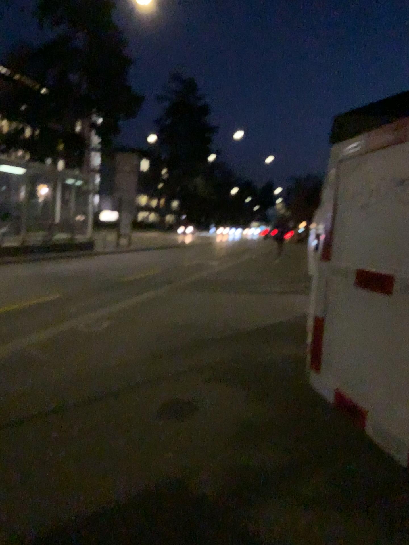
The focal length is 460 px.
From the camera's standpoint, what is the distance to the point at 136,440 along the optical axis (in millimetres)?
2850

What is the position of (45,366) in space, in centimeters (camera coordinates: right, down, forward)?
(-144, 90, 415)

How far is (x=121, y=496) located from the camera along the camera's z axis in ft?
7.43

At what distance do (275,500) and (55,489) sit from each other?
110 cm

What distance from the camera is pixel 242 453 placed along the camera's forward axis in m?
2.78

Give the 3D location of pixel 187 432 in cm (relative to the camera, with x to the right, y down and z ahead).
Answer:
(-11, 109, 302)

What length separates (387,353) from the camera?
2.94 meters

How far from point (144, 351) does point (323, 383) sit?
1.89 meters

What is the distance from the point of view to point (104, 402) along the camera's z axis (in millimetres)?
3418

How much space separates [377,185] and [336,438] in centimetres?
176

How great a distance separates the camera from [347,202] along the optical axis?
11.9 feet

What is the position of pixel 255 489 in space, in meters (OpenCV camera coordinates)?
(0.27, 1.17, 2.40)

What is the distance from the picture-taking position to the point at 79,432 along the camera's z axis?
2.92 m

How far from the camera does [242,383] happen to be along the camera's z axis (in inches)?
160

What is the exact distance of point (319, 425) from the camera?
3.24m

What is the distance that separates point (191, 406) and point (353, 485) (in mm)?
1320

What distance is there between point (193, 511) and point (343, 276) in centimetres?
214
